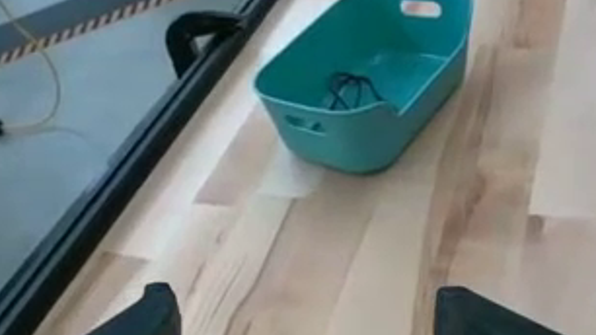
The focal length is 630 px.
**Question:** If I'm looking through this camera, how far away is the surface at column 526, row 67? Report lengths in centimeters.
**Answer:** ~46.6 centimetres.

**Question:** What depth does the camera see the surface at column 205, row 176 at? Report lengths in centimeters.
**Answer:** ~46.2 centimetres.

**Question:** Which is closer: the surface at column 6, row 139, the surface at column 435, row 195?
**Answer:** The surface at column 435, row 195.

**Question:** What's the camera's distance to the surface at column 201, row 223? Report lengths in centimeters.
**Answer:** ~42.3 centimetres.

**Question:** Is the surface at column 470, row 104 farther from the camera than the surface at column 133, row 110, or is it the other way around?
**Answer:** The surface at column 133, row 110.

